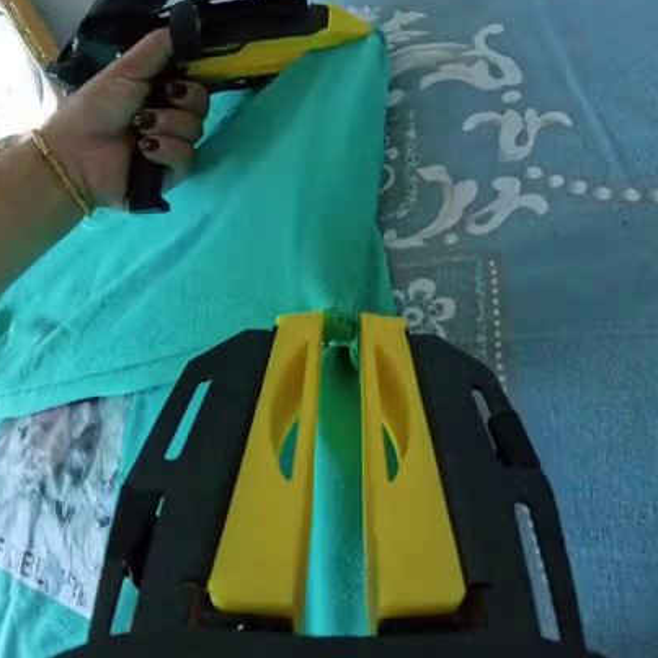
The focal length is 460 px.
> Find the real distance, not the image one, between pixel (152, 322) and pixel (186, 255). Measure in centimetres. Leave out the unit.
5.4
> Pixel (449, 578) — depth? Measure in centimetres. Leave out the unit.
6.1
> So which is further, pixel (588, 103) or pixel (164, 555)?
pixel (588, 103)
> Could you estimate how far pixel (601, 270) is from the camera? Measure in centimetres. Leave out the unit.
17.9
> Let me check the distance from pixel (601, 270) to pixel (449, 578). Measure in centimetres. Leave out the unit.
16.8
